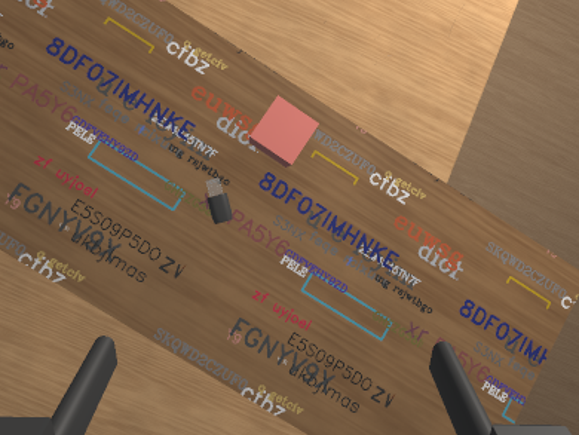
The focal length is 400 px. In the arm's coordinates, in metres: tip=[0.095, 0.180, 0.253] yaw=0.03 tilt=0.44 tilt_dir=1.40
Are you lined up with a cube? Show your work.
Cube: at (282, 132)
Where the gripper would land: (250, 241)
Offset right in the image ~ 0.023 m
Offset up in the image ~ 0.094 m
Image right, in the arm's axes = (cos(yaw), sin(yaw)) = (cos(0.03), sin(0.03)) = (1.000, 0.030)
Image up, in the arm's axes = (-sin(yaw), cos(yaw)) = (-0.030, 1.000)
Move = offset right * image right + offset up * image up = 0.023 * (1.000, 0.030) + 0.094 * (-0.030, 1.000) = (0.020, 0.095) m
Goal = tip + move = (0.095, 0.180) + (0.020, 0.095) = (0.115, 0.275) m
Length of the move = sqrt(0.020**2 + 0.095**2) = 0.097 m
Lined up (within 0.02 m)? 0.097 >= 0.02, so no
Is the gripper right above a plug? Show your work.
Plug: at (218, 202)
Where the gripper would land: (250, 241)
Offset right in the image ~ -0.028 m
Offset up in the image ~ 0.035 m
Image right, in the arm's axes = (cos(yaw), sin(yaw)) = (cos(0.03), sin(0.03)) = (1.000, 0.030)
Image up, in the arm's axes = (-sin(yaw), cos(yaw)) = (-0.030, 1.000)
Move = offset right * image right + offset up * image up = -0.028 * (1.000, 0.030) + 0.035 * (-0.030, 1.000) = (-0.029, 0.034) m
Goal = tip + move = (0.095, 0.180) + (-0.029, 0.034) = (0.066, 0.214) m
Length of the move = sqrt((-0.029)**2 + 0.034**2) = 0.045 m
Lined up (within 0.02 m)? 0.045 >= 0.02, so no
